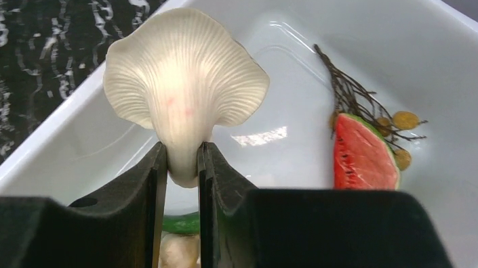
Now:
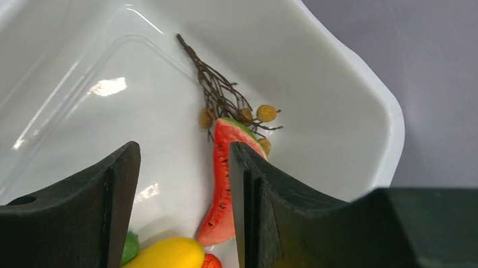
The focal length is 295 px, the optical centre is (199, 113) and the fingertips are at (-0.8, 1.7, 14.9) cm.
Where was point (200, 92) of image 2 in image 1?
[332, 96]
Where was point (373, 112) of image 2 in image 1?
out of view
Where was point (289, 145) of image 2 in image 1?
[437, 161]
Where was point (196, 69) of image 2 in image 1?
[330, 75]
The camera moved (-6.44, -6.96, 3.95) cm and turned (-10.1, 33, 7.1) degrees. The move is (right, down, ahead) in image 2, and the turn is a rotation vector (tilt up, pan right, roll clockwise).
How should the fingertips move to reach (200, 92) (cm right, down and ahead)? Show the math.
In image 1: (332, 96)
Lens distortion: small
Corrected for the turn = (332, 96) rotated by (10.1, -33, -7.1) degrees = (149, 40)
Parallax in y = 40 - 92 = -52 px
Pixels from centre = 40 - 113 = -73 px
Depth = (focal length × move down - pixels from centre × move ahead) / parallax = (295 × (-6.96) - (-73) × 3.95) / (-52) = (-2053.2 - (-288.35)) / (-52) = -1764.85 / (-52) = 33.9 cm
Right of the camera = (x - centre x) × depth / focal length = (200 - 199) × 33.9 / 295 = 0.1 cm
Down from the camera = (y - centre y) × depth / focal length = (92 - 113) × 33.9 / 295 = -2.4 cm
Offset = (right, down, depth) - fingertips = (0.1, -2.4, 33.9) - (-0.8, 1.7, 14.9) = (0.9, -4.1, 19.0) cm
Is that point where the fingertips would close? no
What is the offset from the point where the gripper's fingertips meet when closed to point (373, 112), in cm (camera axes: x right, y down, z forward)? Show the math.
In image 1: out of view, so can't triangulate
Estimated depth ≈ 27.0 cm
Right of the camera ≈ 16.1 cm
Down from the camera ≈ -0.1 cm
Offset = (right, down, depth) - fingertips = (16.1, -0.1, 27.0) - (-0.8, 1.7, 14.9) = (16.9, -1.8, 12.1) cm
Is that point where the fingertips would close? no
